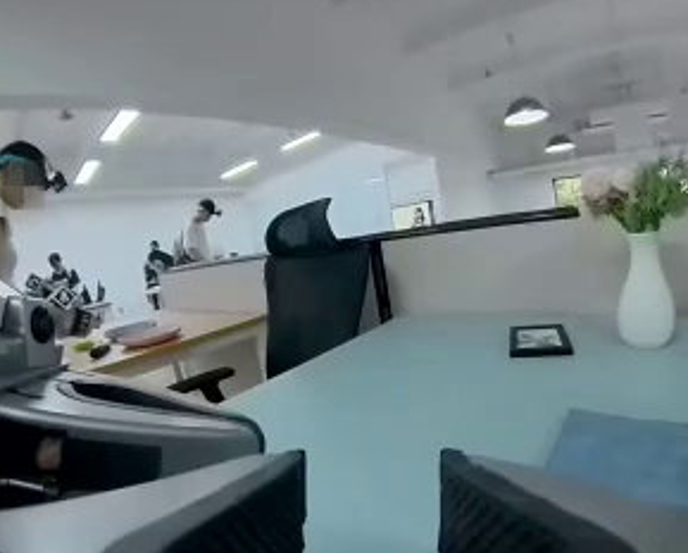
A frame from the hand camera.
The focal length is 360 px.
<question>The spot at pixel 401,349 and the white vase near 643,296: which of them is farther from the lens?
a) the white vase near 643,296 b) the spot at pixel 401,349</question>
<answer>b</answer>
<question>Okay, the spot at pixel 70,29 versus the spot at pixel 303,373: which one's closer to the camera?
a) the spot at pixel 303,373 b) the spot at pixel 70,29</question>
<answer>a</answer>
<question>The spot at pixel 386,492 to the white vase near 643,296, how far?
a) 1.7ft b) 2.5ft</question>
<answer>a</answer>
